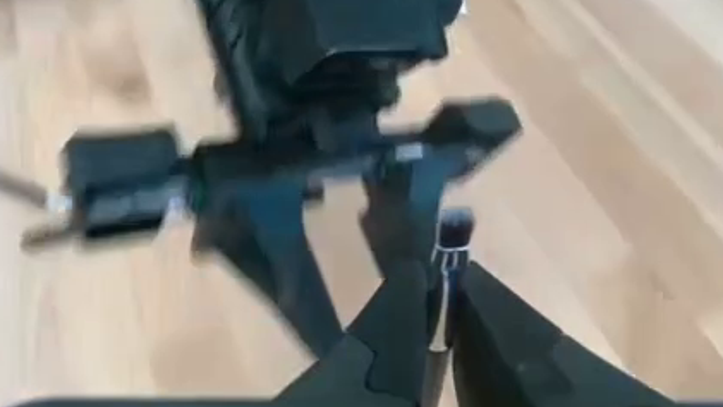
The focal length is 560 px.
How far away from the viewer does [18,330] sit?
1.115ft

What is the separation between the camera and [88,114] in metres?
0.430

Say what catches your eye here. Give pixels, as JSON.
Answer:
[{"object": "brush", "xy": [443, 280]}]

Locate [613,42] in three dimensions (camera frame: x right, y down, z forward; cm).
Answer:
(19.3, -12.3, 41.6)

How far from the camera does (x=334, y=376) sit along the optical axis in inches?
2.46

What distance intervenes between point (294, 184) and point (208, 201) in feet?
0.096

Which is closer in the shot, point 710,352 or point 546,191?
point 710,352

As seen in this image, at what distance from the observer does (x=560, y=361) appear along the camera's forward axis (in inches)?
2.57

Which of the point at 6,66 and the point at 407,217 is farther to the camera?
the point at 6,66

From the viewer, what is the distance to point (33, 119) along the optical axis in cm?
43.4

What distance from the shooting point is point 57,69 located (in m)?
0.461

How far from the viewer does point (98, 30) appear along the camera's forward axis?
483mm

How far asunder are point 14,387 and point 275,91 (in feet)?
0.815

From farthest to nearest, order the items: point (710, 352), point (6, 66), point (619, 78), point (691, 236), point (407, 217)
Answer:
point (6, 66), point (619, 78), point (691, 236), point (710, 352), point (407, 217)

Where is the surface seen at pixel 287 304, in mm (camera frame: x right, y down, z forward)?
(-26, 35, 195)

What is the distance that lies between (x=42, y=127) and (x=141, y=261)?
0.157 m

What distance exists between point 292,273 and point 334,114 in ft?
0.206

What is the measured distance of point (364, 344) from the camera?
7.1 centimetres
